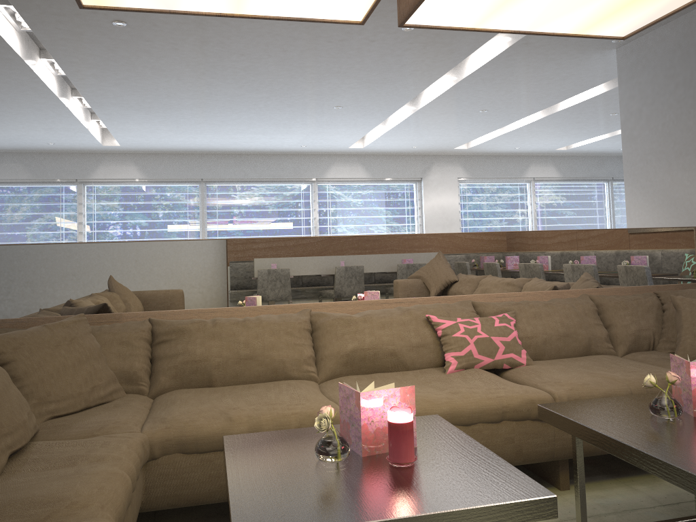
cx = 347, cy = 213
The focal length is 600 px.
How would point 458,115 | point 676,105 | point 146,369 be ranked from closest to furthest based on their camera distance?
point 146,369, point 676,105, point 458,115

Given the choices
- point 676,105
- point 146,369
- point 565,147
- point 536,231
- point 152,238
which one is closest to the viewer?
point 146,369

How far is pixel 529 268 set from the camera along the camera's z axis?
10.4ft

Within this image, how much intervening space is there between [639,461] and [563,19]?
6.08 feet

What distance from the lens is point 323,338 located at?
2605mm

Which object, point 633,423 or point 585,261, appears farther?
point 585,261

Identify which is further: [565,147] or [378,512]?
[565,147]

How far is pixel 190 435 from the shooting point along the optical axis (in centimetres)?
193

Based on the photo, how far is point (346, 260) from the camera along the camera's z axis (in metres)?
2.96

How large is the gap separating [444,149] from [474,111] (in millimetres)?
2570

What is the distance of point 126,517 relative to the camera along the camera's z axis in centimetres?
152

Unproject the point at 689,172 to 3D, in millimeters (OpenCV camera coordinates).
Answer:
(2362, -286, 4156)

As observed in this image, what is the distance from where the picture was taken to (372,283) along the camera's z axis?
2979mm

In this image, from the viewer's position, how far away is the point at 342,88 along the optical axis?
5.77 metres

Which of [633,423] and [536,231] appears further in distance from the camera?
[536,231]

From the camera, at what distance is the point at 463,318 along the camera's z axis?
2698 millimetres

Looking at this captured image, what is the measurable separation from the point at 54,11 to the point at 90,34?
41 cm

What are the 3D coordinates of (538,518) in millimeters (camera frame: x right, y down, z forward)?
(388, 621, 1223)

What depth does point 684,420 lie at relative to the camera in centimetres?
172

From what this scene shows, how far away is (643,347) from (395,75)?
329cm

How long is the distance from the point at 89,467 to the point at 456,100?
5.49 metres

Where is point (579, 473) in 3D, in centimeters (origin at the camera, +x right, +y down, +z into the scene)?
(72, 81, 187)

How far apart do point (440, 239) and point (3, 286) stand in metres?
2.03
